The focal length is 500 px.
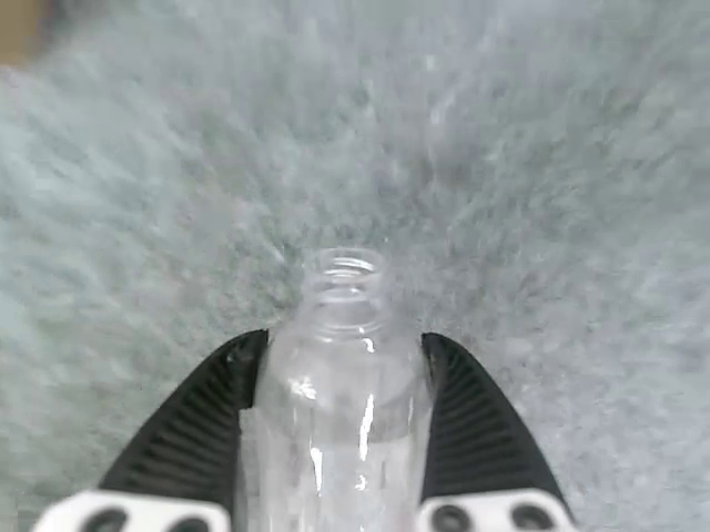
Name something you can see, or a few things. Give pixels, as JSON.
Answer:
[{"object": "clear open-necked bottle", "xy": [338, 378]}]

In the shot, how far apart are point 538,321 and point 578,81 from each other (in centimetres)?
7.7

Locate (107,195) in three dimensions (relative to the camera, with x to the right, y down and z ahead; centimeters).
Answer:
(-7.7, -2.1, 15.0)

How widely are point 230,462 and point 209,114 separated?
0.097 metres

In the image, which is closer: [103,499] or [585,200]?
[103,499]

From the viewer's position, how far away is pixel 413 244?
0.160m

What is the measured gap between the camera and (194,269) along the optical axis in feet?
0.525

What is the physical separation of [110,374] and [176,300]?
3.8 centimetres

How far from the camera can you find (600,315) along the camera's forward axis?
17.2 centimetres

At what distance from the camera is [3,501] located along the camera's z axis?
0.624 feet

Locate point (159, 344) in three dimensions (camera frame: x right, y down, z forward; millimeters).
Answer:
(-69, 26, 169)

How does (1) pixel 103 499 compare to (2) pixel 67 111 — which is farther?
(2) pixel 67 111

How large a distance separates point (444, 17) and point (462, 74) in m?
0.016

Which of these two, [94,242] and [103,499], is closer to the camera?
[103,499]

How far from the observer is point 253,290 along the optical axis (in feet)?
0.536

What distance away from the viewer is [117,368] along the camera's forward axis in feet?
0.564

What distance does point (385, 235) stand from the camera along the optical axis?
0.158 metres

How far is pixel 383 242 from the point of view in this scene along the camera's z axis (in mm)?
159
